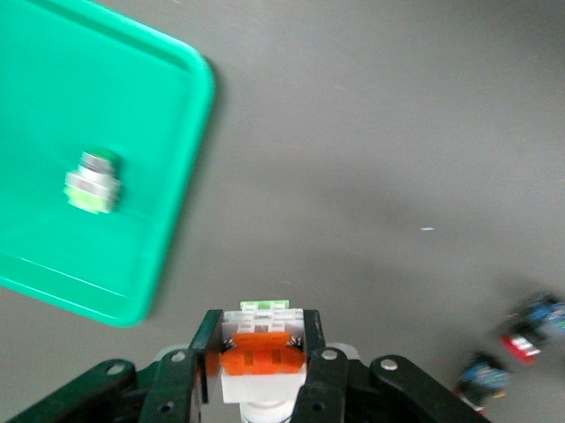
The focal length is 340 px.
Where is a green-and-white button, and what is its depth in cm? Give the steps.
Location: (93, 181)
Edge pixels: (91, 212), (94, 154)
Apparent size = √((94 − 91)² + (212 − 154)²) = 58 px
Actual size ≈ 6.1 cm
Distance from the camera = focal length × actual size ÷ apparent size = 340 × 6.1 ÷ 58 = 35.8 cm
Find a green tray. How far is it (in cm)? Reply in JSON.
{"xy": [54, 78], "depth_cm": 33.8}
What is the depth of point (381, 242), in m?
0.378
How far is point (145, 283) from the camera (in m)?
0.385
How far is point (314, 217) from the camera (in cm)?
37.2
